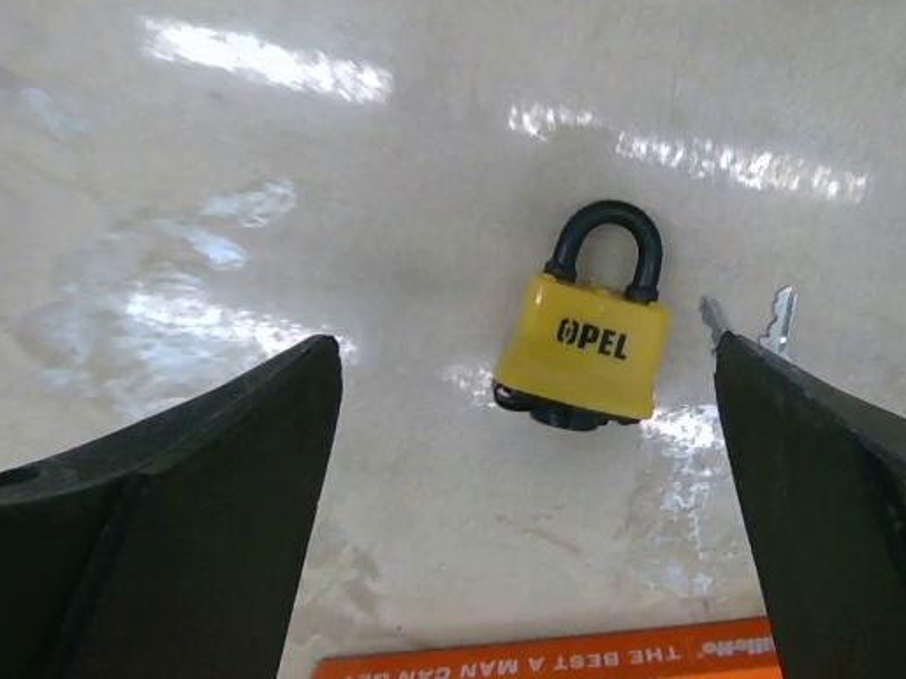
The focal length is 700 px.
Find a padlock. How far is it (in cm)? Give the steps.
Pixel: (579, 363)
Edge pixels: (567, 427), (608, 200)
Size in pixels = sqrt((608 - 567)^2 + (427 - 200)^2) = 231 px
Physical size ≈ 7.0 cm
Distance = focal length * physical size / size in pixels = 700 * 7.0 / 231 = 21.2 cm
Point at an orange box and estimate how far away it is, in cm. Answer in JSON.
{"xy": [704, 651], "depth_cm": 23.0}
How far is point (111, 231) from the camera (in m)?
0.23
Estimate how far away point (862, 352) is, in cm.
22.7
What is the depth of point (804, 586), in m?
0.10
